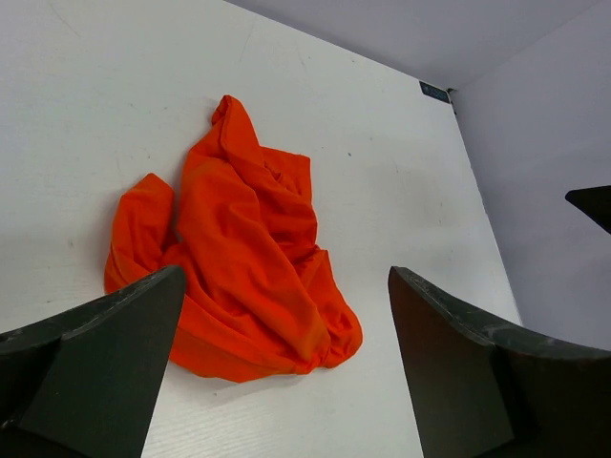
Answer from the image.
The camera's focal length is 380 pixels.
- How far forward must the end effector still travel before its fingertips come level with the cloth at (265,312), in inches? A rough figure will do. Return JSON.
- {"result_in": 3}
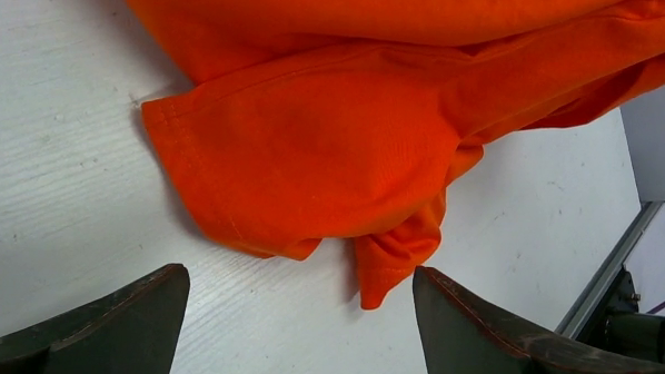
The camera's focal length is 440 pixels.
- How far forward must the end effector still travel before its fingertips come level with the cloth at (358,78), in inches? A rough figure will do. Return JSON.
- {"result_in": 5}
